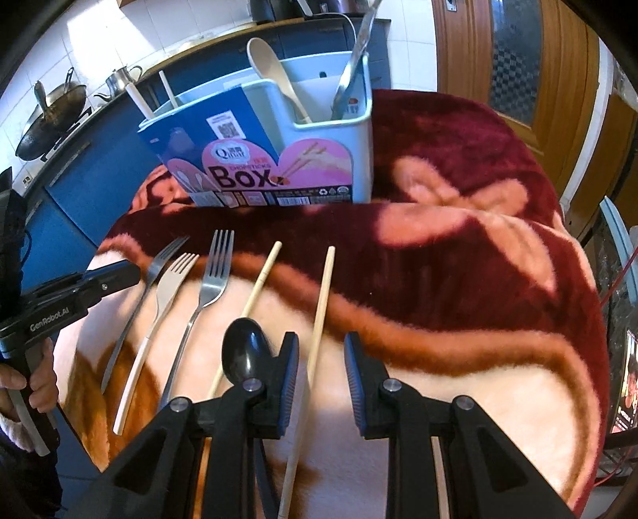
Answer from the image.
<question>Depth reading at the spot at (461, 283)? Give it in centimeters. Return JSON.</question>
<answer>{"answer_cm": 12.9}</answer>
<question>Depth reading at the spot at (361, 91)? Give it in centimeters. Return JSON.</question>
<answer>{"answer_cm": 13.7}</answer>
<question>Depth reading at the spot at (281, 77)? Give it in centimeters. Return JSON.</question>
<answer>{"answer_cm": 13.3}</answer>
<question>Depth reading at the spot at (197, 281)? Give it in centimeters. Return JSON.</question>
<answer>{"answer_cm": 17.0}</answer>
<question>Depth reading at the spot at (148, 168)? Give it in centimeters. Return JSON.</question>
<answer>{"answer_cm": 51.0}</answer>
